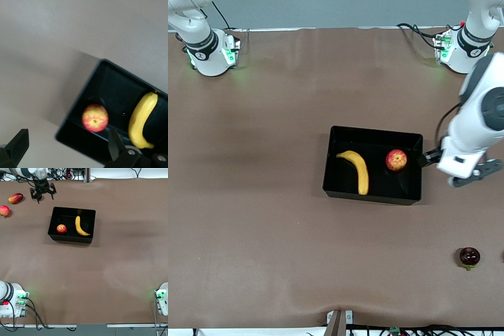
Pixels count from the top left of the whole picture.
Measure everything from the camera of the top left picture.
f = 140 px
> fingertips to the box at column 111, row 84, forward component along the approach axis only?
(a) 11.9 centimeters (b) 23.5 centimeters
(b)
> hmm, the box at column 111, row 84... left of my hand or right?
(a) left (b) right
(b)
> By how much, and which way, is the apple at column 94, row 118 off to the side of the gripper?
(a) left by 5.8 centimeters (b) right by 5.8 centimeters
(b)
> fingertips to the apple at column 94, row 118, forward component along the approach axis only?
(a) 19.4 centimeters (b) 8.9 centimeters (c) 92.7 centimeters (d) 42.4 centimeters
(a)
> How far above or below the gripper's pointing line does the box at column 111, row 84 sit in the in-hand camera?
(a) down by 4.6 centimeters (b) up by 4.6 centimeters
(b)
